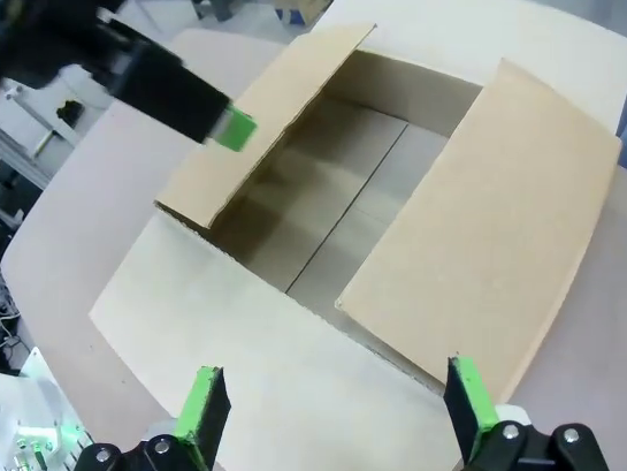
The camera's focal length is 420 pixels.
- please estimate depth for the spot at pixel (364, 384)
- 258 mm
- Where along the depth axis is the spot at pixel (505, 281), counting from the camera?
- 239 mm
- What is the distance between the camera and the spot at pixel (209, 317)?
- 320 mm
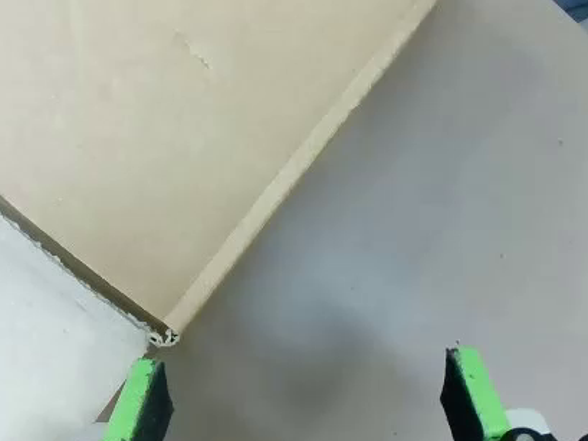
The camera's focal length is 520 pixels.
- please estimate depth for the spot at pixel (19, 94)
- 123 mm
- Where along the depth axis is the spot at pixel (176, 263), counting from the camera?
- 140 mm
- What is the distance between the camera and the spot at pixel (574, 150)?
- 291 mm
